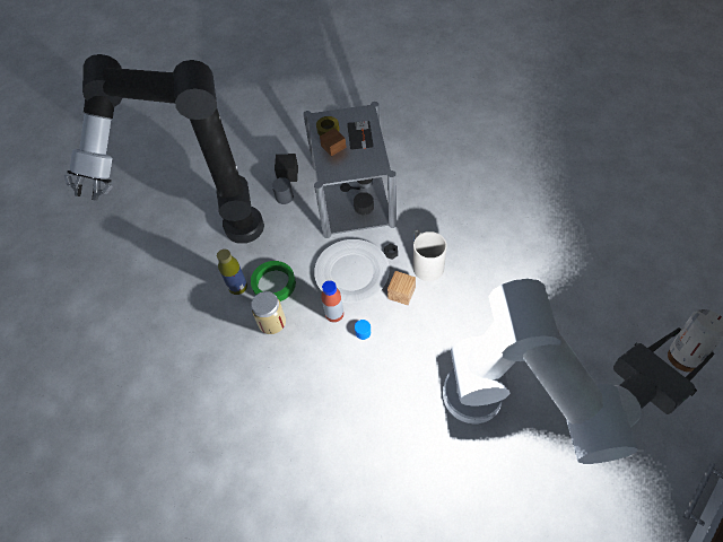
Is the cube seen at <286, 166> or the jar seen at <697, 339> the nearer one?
the jar

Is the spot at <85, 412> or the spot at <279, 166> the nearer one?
the spot at <85, 412>

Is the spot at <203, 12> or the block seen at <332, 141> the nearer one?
the block seen at <332, 141>

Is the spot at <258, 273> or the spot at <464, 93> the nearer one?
the spot at <258, 273>

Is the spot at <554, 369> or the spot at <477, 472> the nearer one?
the spot at <554, 369>

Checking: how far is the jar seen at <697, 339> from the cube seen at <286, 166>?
1.03 meters

